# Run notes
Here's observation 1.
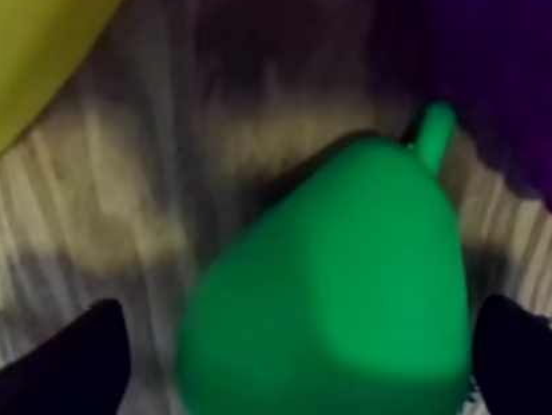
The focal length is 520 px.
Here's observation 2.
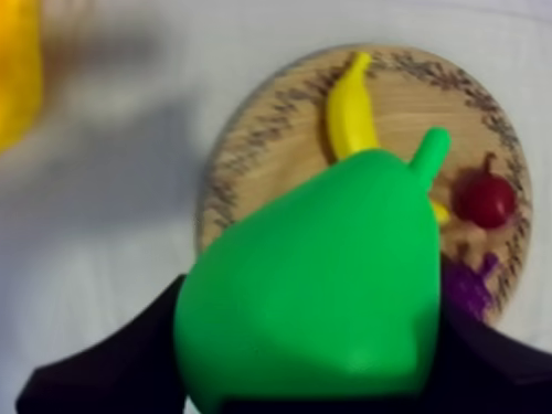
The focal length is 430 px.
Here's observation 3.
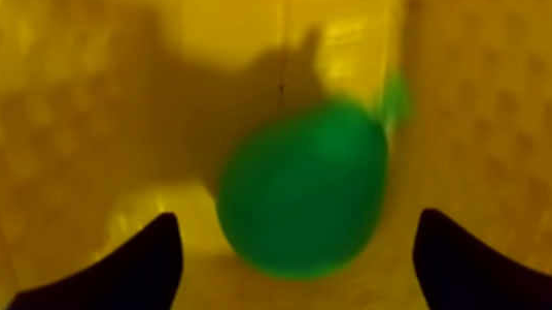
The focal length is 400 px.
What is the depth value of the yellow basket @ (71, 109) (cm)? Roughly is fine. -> about 12 cm
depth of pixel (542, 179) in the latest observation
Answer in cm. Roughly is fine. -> about 12 cm
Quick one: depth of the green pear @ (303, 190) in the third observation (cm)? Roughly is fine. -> about 18 cm
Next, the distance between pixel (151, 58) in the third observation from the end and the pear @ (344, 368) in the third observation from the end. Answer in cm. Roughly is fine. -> about 9 cm
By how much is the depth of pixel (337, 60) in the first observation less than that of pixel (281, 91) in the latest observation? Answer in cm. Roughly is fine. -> 6 cm
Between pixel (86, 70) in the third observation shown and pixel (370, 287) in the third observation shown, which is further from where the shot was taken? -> pixel (370, 287) in the third observation shown
